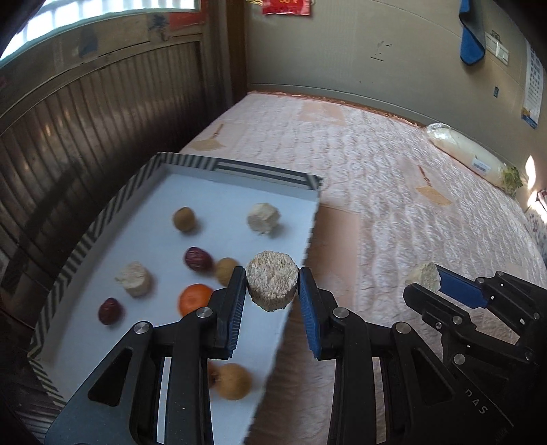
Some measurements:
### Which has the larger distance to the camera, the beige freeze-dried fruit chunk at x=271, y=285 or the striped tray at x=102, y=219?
the striped tray

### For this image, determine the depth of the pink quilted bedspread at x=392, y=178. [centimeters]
28.0 centimeters

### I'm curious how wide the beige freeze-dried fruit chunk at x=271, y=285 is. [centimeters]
2.7 centimeters

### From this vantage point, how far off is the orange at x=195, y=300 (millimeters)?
139 millimeters

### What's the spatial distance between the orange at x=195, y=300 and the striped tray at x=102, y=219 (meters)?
0.156 meters

